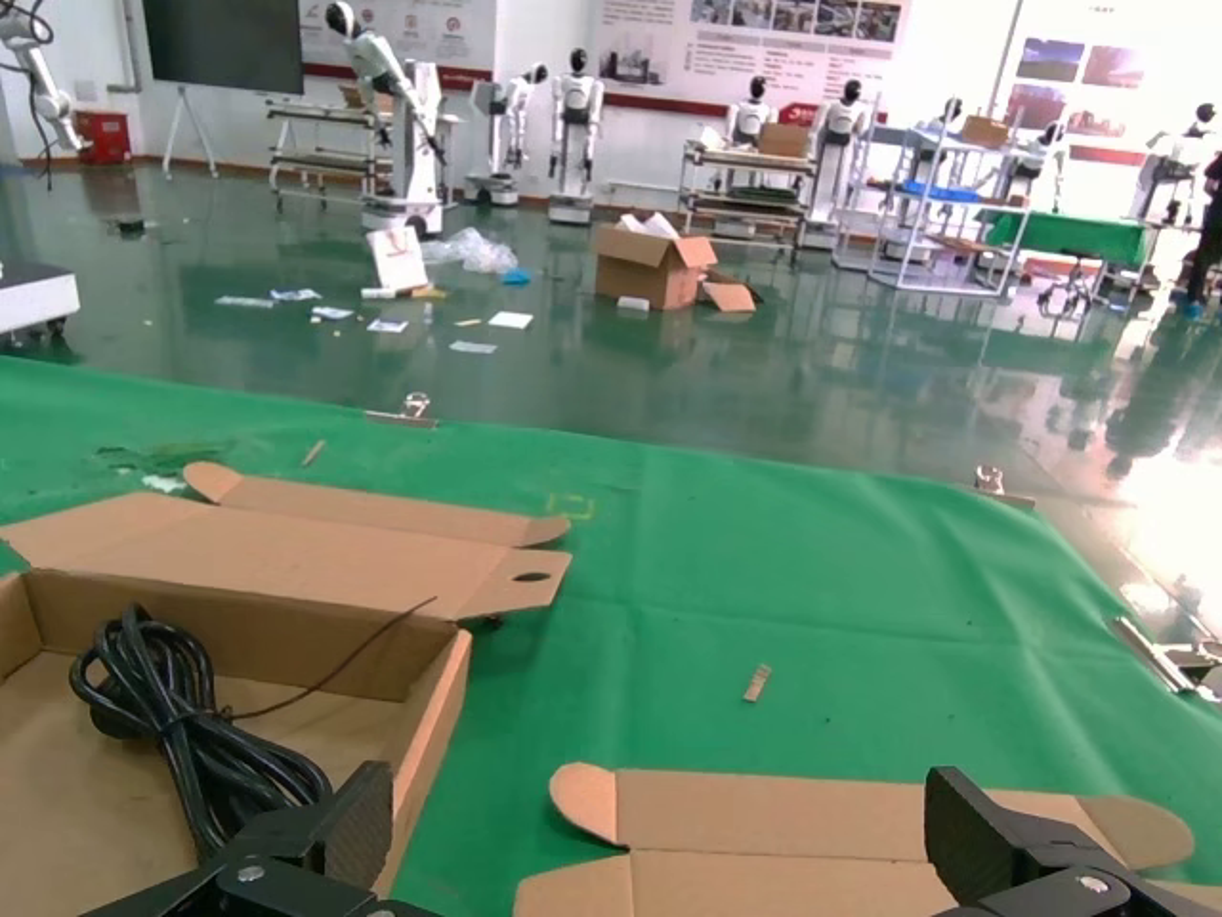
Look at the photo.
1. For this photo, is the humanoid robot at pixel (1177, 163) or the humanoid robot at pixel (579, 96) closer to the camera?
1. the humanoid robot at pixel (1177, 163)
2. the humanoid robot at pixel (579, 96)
1.
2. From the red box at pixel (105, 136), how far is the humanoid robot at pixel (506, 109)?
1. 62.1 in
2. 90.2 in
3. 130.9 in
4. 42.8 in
3.
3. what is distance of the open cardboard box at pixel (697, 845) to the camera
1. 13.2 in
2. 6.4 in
1.
